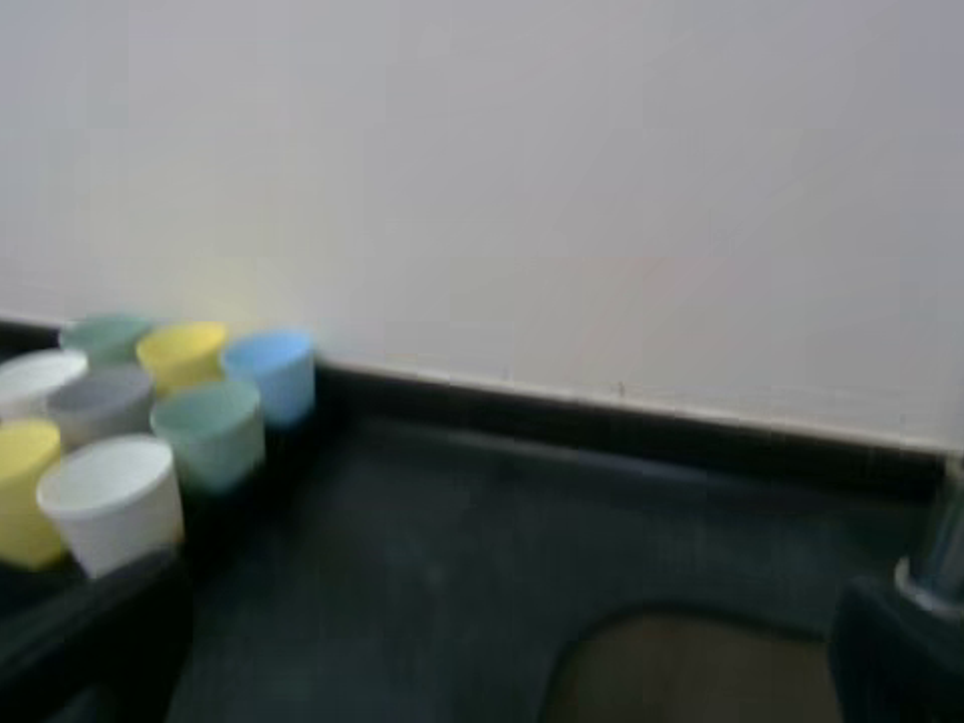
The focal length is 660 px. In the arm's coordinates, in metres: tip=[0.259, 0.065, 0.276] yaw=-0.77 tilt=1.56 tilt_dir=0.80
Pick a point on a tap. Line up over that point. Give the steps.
Tap: pixel (936, 573)
Spot straight below the gripper: below the image
Offset right in the image ≈ 0.247 m
Offset up in the image ≈ 0.227 m
Image right, in the arm's axes = (cos(yaw), sin(yaw)) = (cos(-0.77), sin(-0.77)) = (0.718, -0.696)
Image up, in the arm's axes = (-sin(yaw), cos(yaw)) = (0.696, 0.718)
Move = offset right × image right + offset up × image up = 0.247 × (0.718, -0.696) + 0.227 × (0.696, 0.718) = (0.335, -0.009) m
New position = tip + move = (0.259, 0.065) + (0.335, -0.009) = (0.594, 0.056) m
Distance to move = √(0.335² + (-0.009)²) = 0.335 m
Already lined up (within 0.02 m)? 0.335 ≥ 0.02, so no
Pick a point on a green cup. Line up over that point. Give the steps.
Green cup: pixel (213, 462)
Spot straight below the gripper: below the image
Offset right in the image ≈ -0.229 m
Offset up in the image ≈ 0.301 m
Image right, in the arm's axes = (cos(yaw), sin(yaw)) = (cos(-0.77), sin(-0.77)) = (0.718, -0.696)
Image up, in the arm's axes = (-sin(yaw), cos(yaw)) = (0.696, 0.718)
Move = offset right × image right + offset up × image up = -0.229 × (0.718, -0.696) + 0.301 × (0.696, 0.718) = (0.045, 0.376) m
New position = tip + move = (0.259, 0.065) + (0.045, 0.376) = (0.304, 0.441) m
Distance to move = √(0.045² + 0.376²) = 0.379 m
Already lined up (within 0.02 m)? 0.379 ≥ 0.02, so no
